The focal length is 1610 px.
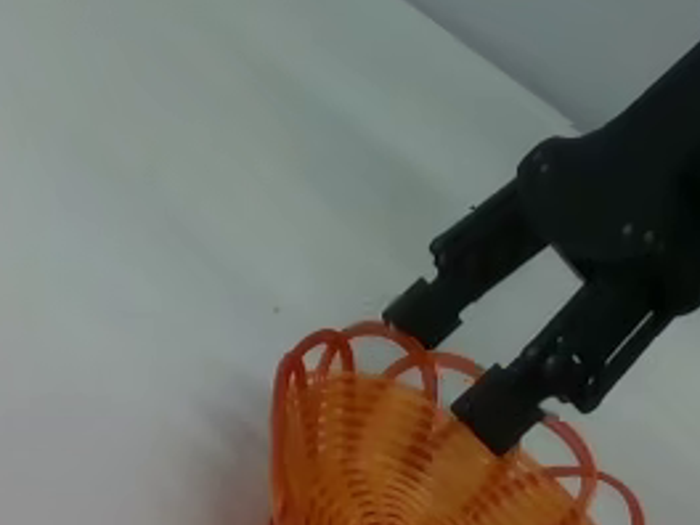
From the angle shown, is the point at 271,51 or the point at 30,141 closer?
the point at 30,141

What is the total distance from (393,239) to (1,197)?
19.5 cm

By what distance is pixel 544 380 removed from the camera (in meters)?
0.44

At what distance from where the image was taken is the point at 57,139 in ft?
1.94

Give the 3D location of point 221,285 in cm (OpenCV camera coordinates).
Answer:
(-4.5, 0.8, 56.3)

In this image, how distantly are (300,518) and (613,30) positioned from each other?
1.989ft

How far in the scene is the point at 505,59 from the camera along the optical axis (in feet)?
3.28

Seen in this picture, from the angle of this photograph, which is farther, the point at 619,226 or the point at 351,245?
the point at 351,245

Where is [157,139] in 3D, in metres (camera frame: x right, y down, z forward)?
(-0.076, -0.049, 0.637)

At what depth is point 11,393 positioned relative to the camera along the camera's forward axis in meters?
0.45

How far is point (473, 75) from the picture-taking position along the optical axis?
93.7cm

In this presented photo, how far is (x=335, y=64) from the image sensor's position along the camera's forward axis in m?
0.82

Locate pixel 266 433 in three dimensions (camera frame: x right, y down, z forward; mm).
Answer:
(-26, 53, 499)

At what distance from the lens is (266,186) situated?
0.65m

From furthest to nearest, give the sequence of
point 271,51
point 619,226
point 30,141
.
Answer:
point 271,51, point 30,141, point 619,226

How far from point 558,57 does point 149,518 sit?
2.004 ft

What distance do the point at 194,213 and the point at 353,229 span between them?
0.282 feet

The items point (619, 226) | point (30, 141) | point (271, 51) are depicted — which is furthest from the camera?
point (271, 51)

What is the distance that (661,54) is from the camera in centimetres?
95.1

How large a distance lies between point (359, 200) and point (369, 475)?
25.8 cm

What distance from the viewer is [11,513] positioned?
1.334 feet

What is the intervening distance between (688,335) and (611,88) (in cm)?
25.4
